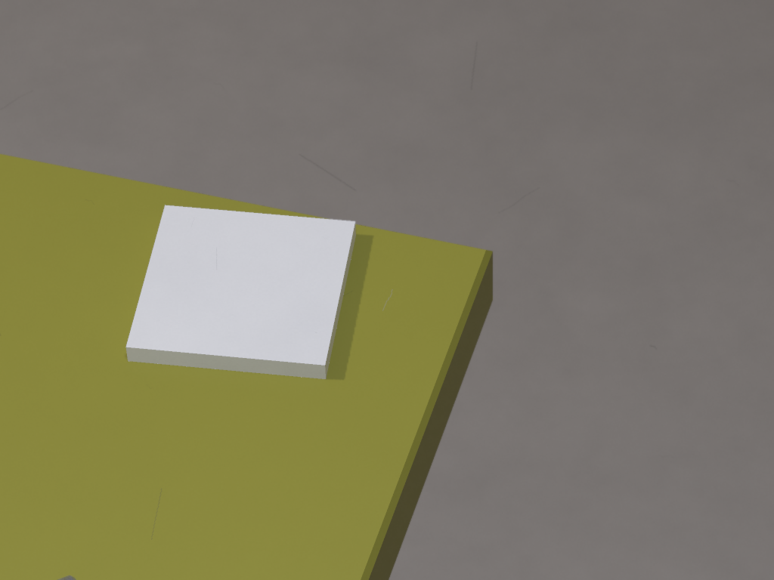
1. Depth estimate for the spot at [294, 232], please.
1.02 m
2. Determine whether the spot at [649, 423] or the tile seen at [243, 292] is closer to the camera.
the tile seen at [243, 292]
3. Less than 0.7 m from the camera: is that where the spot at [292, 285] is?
no
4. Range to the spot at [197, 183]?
1.96 m
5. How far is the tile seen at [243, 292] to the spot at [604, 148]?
0.99 m
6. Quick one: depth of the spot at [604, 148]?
1.97 m
